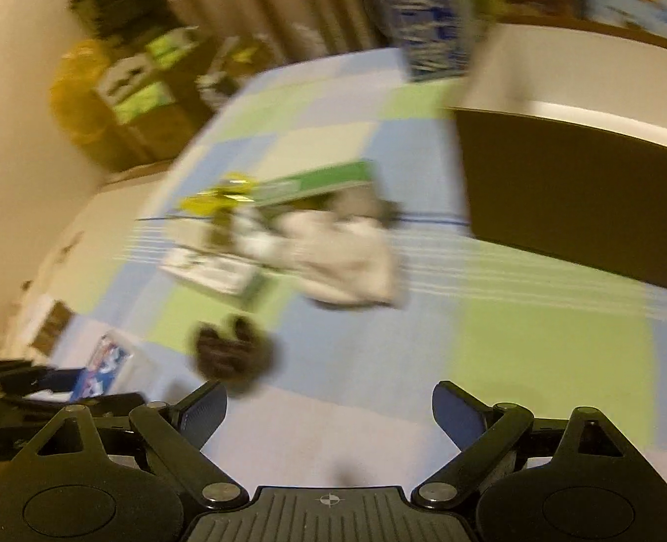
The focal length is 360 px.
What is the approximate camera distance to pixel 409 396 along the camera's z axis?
9.29 inches

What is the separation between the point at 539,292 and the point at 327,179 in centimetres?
20.1

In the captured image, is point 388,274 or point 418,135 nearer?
point 388,274

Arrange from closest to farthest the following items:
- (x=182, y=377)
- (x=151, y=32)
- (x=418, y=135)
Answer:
(x=182, y=377)
(x=418, y=135)
(x=151, y=32)

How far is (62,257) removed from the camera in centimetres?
130.6

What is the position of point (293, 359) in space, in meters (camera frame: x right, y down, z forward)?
(-0.032, 0.070, 0.286)

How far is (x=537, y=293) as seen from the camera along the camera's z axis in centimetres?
24.8

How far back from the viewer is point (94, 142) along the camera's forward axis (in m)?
1.423

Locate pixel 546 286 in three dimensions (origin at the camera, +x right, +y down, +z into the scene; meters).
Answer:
(0.162, 0.009, 0.248)

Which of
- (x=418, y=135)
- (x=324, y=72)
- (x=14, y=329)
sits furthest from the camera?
(x=14, y=329)

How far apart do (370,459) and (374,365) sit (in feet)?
0.228

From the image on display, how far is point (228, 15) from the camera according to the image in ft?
4.905

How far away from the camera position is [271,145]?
516 mm

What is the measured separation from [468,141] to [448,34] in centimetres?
33.2

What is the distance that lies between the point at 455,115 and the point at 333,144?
26.9 centimetres

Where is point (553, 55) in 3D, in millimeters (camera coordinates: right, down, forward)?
(248, -251, 313)

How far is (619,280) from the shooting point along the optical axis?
22.4 centimetres

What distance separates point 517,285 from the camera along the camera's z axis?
25.8 cm

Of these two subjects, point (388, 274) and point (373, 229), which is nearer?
point (388, 274)

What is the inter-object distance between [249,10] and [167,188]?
4.711 ft

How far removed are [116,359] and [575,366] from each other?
1.058 ft

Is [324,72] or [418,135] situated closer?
[418,135]

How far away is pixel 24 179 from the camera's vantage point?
1.235 metres
